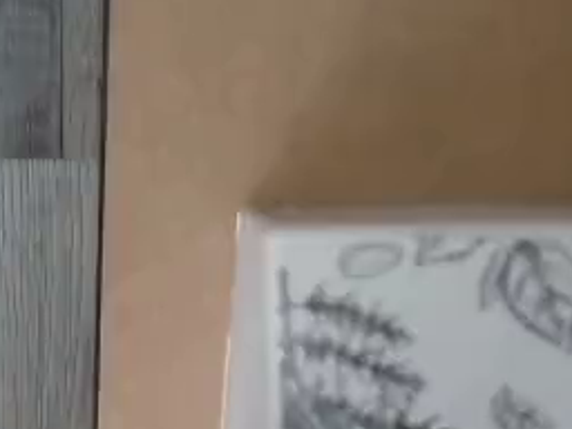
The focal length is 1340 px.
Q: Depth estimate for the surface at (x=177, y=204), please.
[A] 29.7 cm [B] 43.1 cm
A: A
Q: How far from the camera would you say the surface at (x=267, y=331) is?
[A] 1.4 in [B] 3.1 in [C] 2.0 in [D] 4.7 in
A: D
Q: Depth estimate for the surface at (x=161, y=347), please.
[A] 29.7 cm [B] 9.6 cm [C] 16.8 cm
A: A
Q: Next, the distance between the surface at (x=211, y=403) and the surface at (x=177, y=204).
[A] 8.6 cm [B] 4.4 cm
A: B
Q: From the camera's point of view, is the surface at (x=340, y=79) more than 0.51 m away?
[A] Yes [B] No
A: B
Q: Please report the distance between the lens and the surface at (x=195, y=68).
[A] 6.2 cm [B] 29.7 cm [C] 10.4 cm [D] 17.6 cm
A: B
